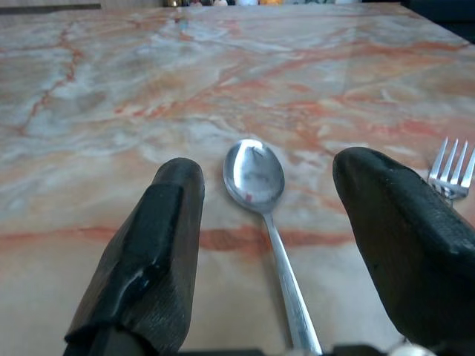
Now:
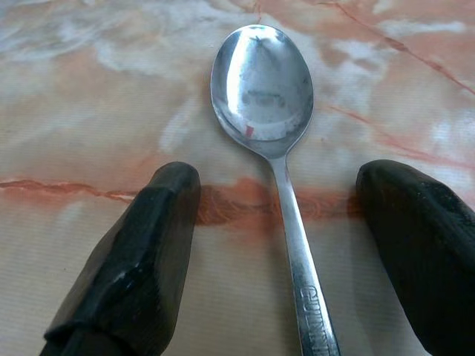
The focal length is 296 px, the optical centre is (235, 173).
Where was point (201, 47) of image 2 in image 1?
[212, 151]
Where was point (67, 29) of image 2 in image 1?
[120, 137]
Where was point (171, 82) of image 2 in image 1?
hidden
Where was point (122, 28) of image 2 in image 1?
[157, 138]
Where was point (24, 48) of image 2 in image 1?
[88, 148]
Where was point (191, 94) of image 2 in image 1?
[208, 178]
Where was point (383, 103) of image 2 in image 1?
[325, 185]
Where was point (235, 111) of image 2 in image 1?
[239, 186]
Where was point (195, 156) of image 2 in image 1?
[213, 212]
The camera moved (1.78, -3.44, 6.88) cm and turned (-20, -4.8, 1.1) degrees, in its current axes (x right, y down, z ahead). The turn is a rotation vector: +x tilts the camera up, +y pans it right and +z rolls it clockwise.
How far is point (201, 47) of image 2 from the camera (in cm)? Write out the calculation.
Match in image 1: (212, 151)
Lens distortion: small
With the camera's turn undone = (212, 151) rotated by (20, 4.8, -1.1) degrees = (235, 40)
Parallax in x = 235 - 201 = 34 px
Pixels from centre = 235 - 235 = 0 px
Depth = (focal length · move right - pixels from centre · move ahead) / parallax = (296 · 1.78 - 0 · 6.88) / 34 = (526.88 - 0) / 34 = 526.88 / 34 = 15.5 cm
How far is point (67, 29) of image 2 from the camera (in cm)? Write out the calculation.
Match in image 1: (120, 137)
Lens distortion: small
With the camera's turn undone = (120, 137) rotated by (20, 4.8, -1.1) degrees = (135, 28)
Parallax in x = 135 - 67 = 68 px
Pixels from centre = 135 - 235 = -100 px
Depth = (focal length · move right - pixels from centre · move ahead) / parallax = (296 · 1.78 - (-100) · 6.88) / 68 = (526.88 - (-688)) / 68 = 1214.88 / 68 = 17.9 cm
